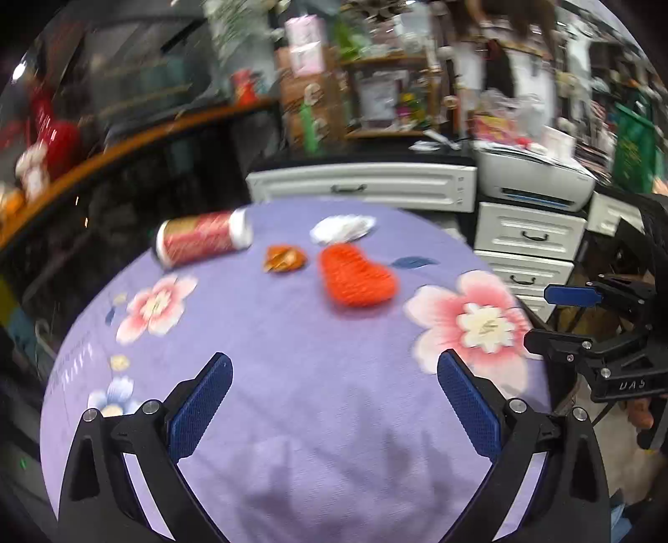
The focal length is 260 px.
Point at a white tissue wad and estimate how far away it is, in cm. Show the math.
Position in the image: (337, 229)
Endpoints: (310, 232), (374, 225)
Span in pixels = √((374 - 310)² + (232 - 225)²) = 64 px
Physical span ≈ 9.7 cm
Distance from the camera = focal length × physical span / span in pixels = 260 × 9.7 / 64 = 39.4 cm
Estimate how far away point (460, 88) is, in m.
0.680
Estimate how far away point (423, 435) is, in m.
0.158
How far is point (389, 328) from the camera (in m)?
0.246
